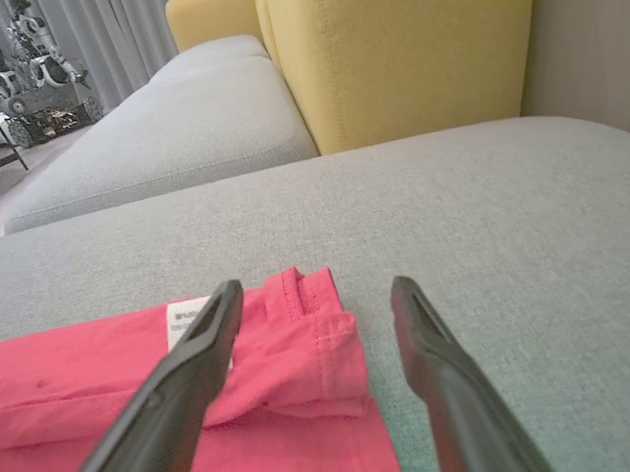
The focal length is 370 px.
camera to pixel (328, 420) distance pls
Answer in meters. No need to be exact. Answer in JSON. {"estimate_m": 0.15}
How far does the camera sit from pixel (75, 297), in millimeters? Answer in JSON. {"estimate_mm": 260}
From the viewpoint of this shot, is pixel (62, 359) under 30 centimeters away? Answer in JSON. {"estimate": true}
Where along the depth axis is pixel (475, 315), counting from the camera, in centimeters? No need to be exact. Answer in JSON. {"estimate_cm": 19}
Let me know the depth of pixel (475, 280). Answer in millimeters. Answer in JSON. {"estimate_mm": 207}
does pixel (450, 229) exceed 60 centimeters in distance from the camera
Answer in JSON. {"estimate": false}
